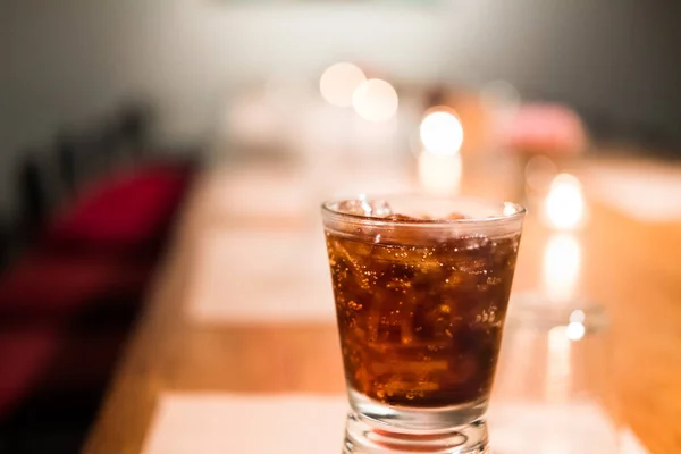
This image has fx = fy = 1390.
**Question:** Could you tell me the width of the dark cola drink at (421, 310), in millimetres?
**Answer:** 82 mm

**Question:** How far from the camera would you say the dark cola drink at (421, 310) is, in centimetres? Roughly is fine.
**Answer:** 59 cm

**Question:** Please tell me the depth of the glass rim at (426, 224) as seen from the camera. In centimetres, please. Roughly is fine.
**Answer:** 58 cm

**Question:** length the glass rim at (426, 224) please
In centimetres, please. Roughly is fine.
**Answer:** 9 cm

